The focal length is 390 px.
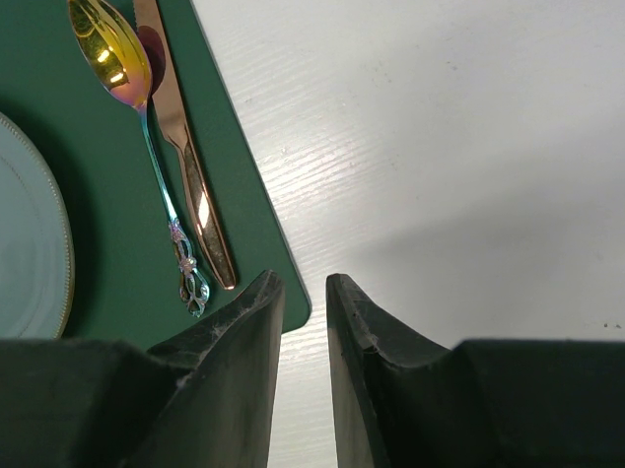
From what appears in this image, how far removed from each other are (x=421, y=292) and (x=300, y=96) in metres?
0.135

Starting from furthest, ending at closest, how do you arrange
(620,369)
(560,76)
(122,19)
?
(122,19)
(560,76)
(620,369)

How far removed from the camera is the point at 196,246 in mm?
247

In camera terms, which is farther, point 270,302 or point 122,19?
point 122,19

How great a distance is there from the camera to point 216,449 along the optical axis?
6.1 cm

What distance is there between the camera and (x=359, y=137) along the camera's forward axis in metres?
0.222

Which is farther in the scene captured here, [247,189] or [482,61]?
[247,189]

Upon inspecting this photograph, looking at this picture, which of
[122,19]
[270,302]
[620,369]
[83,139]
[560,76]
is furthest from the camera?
[83,139]

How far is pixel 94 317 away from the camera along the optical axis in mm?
272

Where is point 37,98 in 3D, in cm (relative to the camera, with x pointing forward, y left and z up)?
(26.0, 18.8, 9.3)

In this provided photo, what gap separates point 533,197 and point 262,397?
18.3 cm

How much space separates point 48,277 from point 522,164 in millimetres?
307

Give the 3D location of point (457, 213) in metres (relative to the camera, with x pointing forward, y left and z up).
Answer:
(0.216, -0.081, 0.012)

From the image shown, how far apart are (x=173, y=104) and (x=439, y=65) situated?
0.157 metres

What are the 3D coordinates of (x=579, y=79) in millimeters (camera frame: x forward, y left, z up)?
(197, -137, 79)

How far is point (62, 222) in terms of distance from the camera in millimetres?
247

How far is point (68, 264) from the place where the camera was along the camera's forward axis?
25.0 cm

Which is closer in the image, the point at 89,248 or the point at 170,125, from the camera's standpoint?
the point at 170,125

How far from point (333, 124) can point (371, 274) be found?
3.56 inches

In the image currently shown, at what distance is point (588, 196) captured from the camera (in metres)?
0.202

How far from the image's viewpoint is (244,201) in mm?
239

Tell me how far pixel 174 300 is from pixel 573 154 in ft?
0.822

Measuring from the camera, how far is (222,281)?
24.3cm
